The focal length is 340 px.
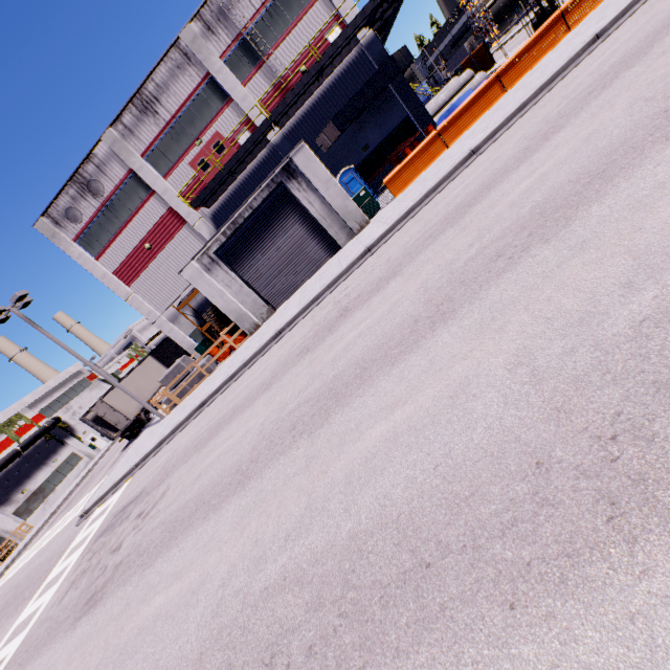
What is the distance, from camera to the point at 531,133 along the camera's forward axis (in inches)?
368

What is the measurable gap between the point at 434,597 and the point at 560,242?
4719mm

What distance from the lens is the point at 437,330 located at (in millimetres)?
5531

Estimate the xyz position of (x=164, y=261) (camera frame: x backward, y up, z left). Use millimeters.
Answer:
(-25000, 5508, 12695)

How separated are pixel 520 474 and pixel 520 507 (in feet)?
0.92

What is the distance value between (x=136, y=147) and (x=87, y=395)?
40277 millimetres

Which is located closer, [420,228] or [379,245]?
[420,228]

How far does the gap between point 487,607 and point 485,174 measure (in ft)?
34.2

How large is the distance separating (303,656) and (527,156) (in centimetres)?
1036

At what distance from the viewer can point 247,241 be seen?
687 inches

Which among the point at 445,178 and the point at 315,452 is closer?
the point at 315,452

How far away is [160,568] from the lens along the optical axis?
662 cm

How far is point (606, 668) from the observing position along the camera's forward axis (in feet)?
5.94

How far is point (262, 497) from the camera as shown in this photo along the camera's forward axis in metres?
5.75

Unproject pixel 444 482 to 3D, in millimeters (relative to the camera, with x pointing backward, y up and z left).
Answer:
(-3369, -1479, -1100)

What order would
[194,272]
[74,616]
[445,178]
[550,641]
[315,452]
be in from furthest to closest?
[194,272]
[445,178]
[74,616]
[315,452]
[550,641]

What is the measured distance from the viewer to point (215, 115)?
71.8 feet

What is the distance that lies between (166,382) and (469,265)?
742 inches

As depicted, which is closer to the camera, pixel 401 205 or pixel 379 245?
pixel 379 245

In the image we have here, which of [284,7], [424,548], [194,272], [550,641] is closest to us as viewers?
[550,641]

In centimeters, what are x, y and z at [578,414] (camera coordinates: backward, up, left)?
(-289, -68, -210)

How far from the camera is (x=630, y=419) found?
101 inches

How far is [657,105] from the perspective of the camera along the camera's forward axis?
5.57 m
